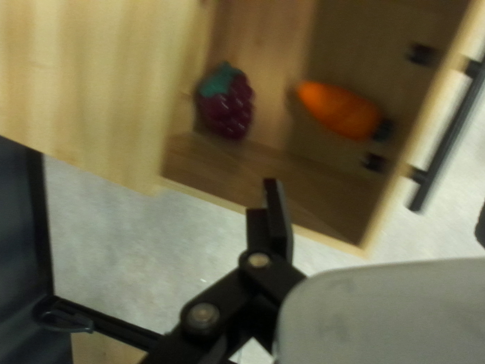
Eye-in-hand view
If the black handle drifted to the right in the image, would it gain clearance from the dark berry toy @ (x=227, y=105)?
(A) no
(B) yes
(B) yes
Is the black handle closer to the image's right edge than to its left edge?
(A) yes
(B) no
(A) yes
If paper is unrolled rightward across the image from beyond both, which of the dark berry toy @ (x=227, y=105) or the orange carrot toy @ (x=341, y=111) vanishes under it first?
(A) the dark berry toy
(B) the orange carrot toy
(A) the dark berry toy
